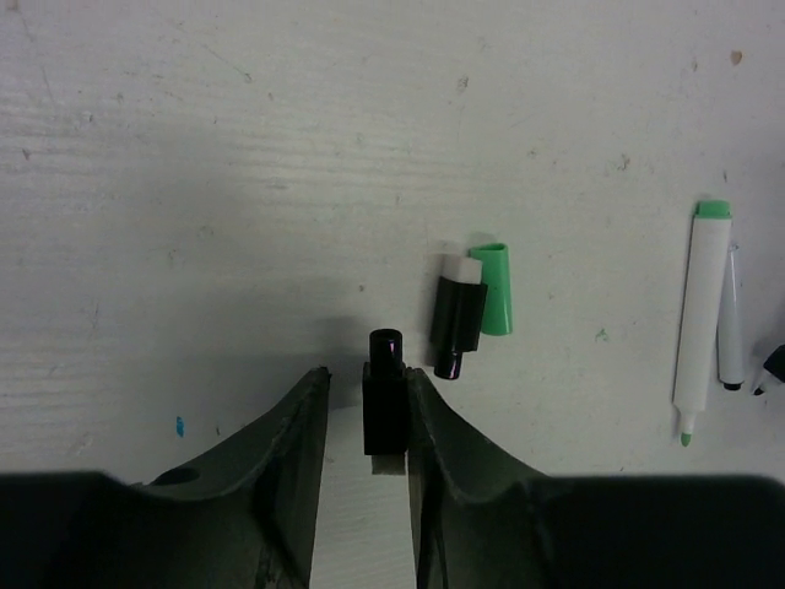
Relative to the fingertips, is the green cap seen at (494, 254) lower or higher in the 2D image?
higher
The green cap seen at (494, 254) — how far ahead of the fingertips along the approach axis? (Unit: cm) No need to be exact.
3 cm
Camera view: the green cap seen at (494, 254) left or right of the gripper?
right
